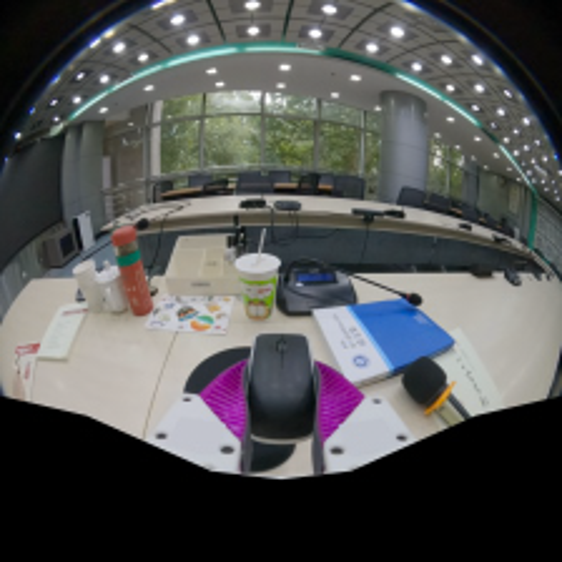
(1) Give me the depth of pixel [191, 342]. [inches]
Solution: 16.5 in
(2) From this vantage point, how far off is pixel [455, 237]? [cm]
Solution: 170.6 cm
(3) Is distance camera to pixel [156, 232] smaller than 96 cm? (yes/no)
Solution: no
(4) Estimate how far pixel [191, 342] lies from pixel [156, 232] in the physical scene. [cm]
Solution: 148.7 cm
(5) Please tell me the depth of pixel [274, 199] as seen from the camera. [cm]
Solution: 199.1 cm
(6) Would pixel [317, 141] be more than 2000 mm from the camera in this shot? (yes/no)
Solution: yes
